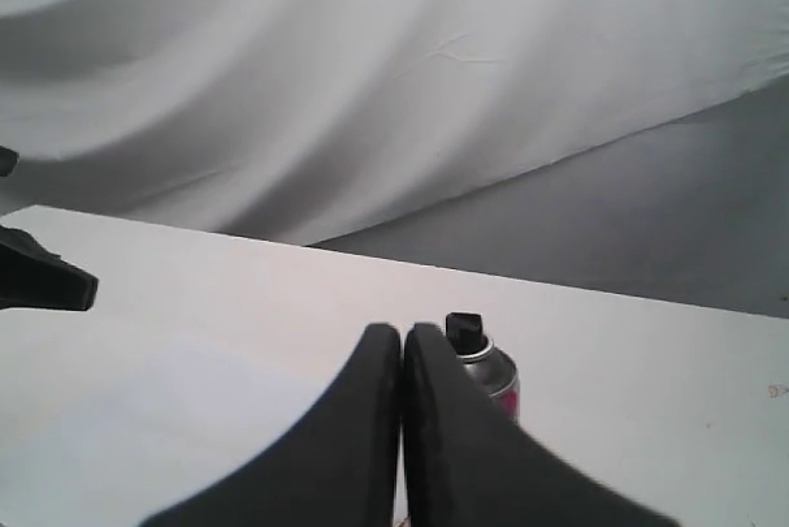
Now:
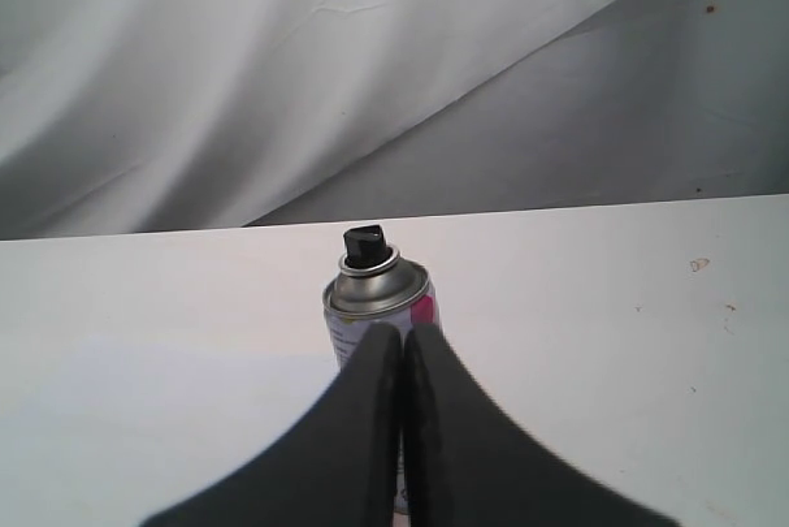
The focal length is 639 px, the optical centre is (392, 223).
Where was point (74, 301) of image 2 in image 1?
[164, 291]
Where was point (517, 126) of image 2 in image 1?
[608, 200]
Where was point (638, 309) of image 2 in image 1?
[709, 426]
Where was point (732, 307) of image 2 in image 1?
out of view
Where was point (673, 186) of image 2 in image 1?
[759, 290]
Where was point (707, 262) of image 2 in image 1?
[787, 391]
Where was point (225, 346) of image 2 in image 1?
[297, 370]
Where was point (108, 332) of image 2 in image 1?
[192, 330]
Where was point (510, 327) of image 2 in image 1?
[575, 415]
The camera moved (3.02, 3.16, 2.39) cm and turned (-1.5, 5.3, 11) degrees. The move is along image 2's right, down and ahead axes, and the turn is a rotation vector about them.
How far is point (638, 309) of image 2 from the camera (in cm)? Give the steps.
In image 1: (709, 426)
Lens distortion: small
Corrected for the turn = (709, 426) rotated by (1.5, -5.3, -11) degrees = (666, 344)
Shift in y = 344 - 309 = 35 px
Pixels from centre = 344 - 223 = 121 px
Depth = (focal length × move down - pixels from centre × move ahead) / shift = (639 × 3.16 - 121 × 2.39) / 35 = (2019.24 - 289.19) / 35 = 1730.05 / 35 = 49.4 cm
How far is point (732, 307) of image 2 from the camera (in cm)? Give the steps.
In image 1: out of view, so can't triangulate
Depth by eye ≈ 48.0 cm
